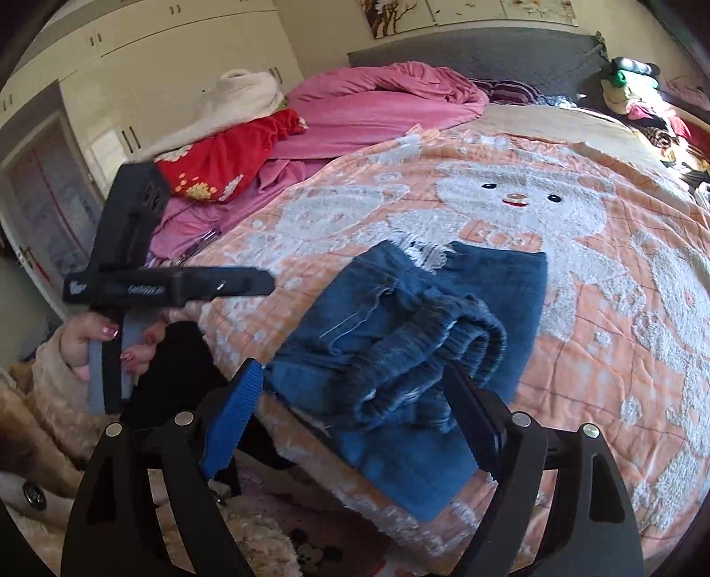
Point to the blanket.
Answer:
(621, 311)

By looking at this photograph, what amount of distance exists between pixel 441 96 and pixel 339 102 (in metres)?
0.43

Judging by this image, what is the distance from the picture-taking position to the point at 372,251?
0.832ft

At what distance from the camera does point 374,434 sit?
0.18 meters

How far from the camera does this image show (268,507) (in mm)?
311

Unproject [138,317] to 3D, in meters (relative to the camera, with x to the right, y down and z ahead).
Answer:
(-0.173, 0.020, 0.170)

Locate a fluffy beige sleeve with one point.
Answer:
[40, 400]

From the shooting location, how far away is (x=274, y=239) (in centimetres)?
46.1

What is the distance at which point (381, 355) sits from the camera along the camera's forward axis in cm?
17.1

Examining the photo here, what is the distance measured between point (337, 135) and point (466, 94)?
2.254ft

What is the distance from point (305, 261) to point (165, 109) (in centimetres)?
224.2

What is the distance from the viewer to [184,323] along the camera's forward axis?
1.292 ft

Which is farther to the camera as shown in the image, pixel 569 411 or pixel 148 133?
pixel 148 133

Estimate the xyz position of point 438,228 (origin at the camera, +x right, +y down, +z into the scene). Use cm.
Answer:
(11.3, -8.3, 33.9)

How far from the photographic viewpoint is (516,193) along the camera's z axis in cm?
34.9

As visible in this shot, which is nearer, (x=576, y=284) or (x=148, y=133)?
(x=576, y=284)

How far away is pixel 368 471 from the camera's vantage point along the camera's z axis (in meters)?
0.16

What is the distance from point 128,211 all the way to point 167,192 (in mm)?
66

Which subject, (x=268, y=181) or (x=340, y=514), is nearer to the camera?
(x=340, y=514)
